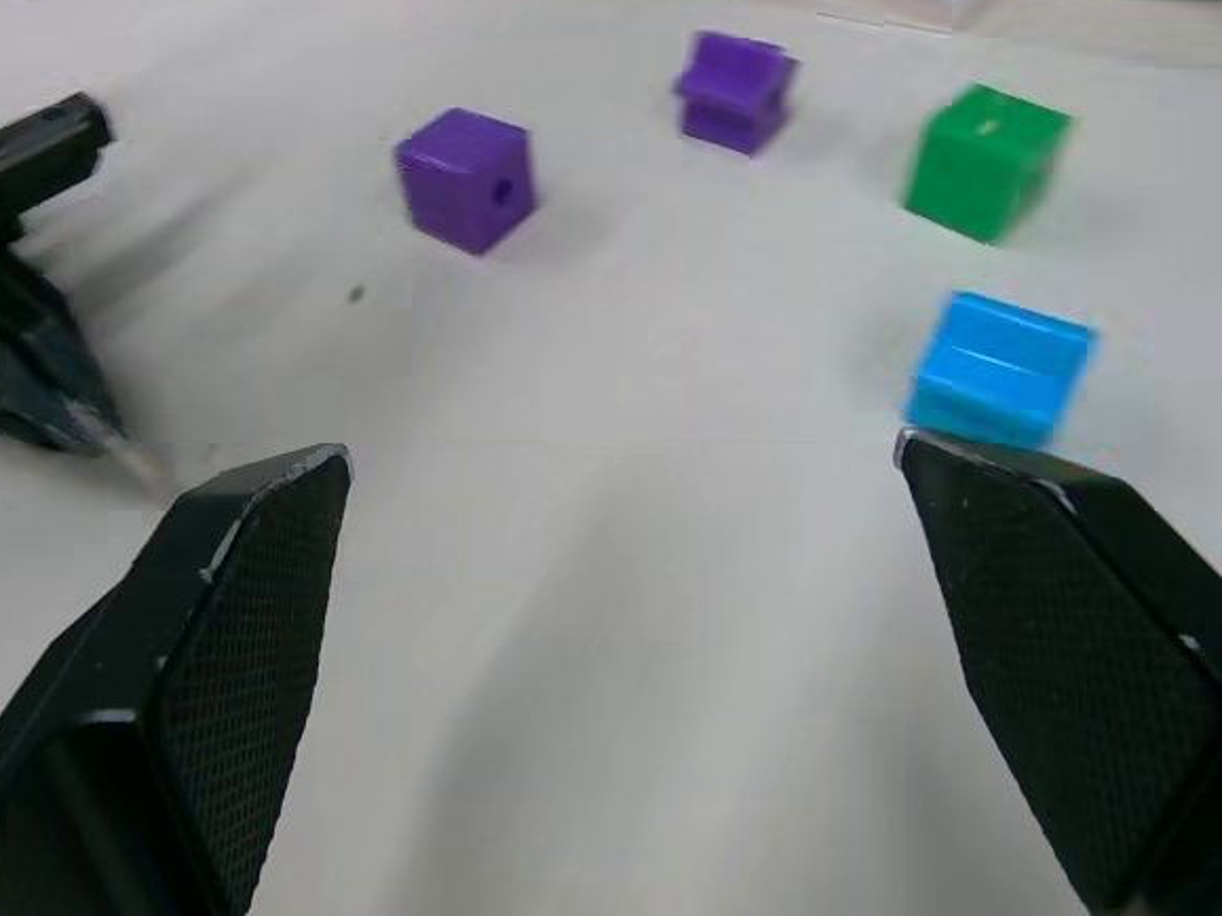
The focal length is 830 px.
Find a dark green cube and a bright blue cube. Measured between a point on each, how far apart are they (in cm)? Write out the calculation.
Dark green cube: pixel (984, 159), depth ≈ 21.3 cm
Bright blue cube: pixel (1001, 368), depth ≈ 16.7 cm
Offset in the image plane ≈ 6.0 cm
Depth offset = 21.3 - 16.7 = 4.6 cm
Total distance = √(offset in the image plane² + depth offset²) = √(6.0² + 4.6²) = 7.6 cm
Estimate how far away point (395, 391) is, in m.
0.21
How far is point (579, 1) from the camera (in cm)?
35.5
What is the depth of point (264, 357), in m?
0.22
